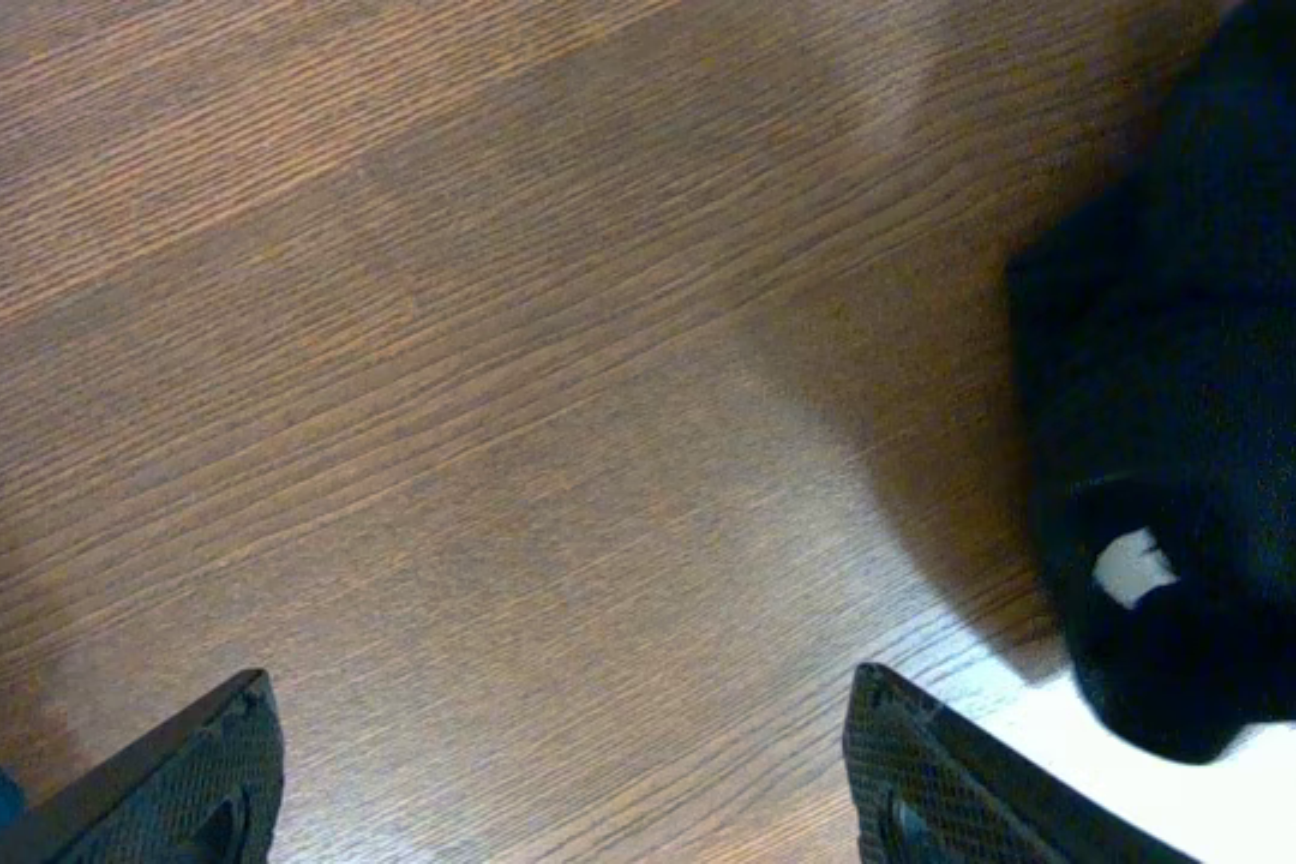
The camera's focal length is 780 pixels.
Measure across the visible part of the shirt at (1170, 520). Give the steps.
Real span ≈ 23.1 cm
Opposite edges: (1170, 94), (1170, 759)
Apparent span = 759 - 94 = 665 px
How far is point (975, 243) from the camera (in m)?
0.27
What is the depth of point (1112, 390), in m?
0.26
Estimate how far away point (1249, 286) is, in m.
0.24
